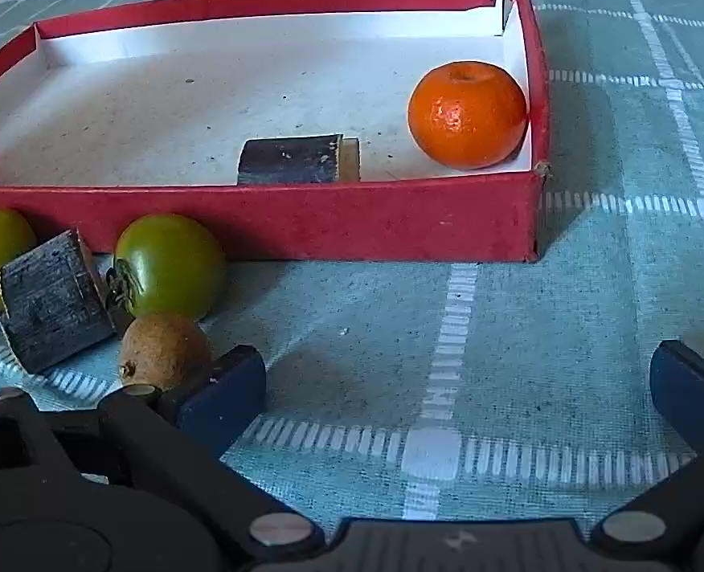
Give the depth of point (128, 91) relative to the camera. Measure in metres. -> 0.309 m.
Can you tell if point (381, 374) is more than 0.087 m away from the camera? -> Yes
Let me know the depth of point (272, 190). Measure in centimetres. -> Roughly 17.2 cm.
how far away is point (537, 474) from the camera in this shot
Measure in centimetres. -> Maybe 13.4 cm.
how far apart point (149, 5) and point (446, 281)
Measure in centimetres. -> I get 27.3 cm.
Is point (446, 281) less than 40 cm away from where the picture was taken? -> Yes
